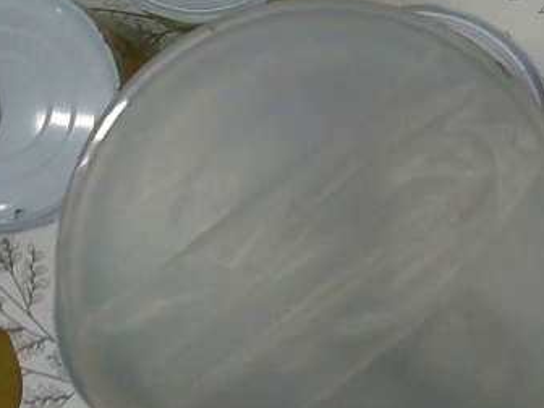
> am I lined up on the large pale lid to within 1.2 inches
yep
